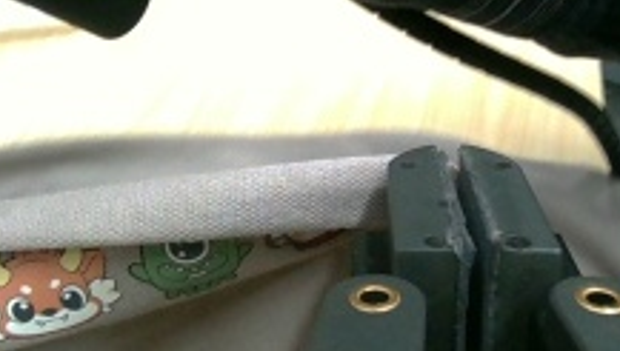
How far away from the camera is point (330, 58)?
38.6 cm

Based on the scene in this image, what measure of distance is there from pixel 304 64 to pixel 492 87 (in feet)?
0.381

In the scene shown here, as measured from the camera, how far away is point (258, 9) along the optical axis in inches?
16.70

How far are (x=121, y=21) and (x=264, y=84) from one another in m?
0.191

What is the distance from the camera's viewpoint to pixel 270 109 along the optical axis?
0.350 m

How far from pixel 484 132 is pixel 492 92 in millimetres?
38

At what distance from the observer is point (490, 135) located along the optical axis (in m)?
0.337

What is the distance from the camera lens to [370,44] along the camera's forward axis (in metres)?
0.399

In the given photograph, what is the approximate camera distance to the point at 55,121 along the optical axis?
342 mm

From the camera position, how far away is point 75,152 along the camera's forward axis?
32.6cm

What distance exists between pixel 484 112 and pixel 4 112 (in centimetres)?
25.9

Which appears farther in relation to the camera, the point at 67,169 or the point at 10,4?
the point at 10,4

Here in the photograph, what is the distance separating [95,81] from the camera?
1.205 feet

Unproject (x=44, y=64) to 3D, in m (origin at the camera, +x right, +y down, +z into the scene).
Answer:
(-0.151, -0.064, 0.378)

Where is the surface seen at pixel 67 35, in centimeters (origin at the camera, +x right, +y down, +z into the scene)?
(-14.6, -8.6, 39.9)

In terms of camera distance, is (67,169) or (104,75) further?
(104,75)

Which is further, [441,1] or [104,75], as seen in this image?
[104,75]
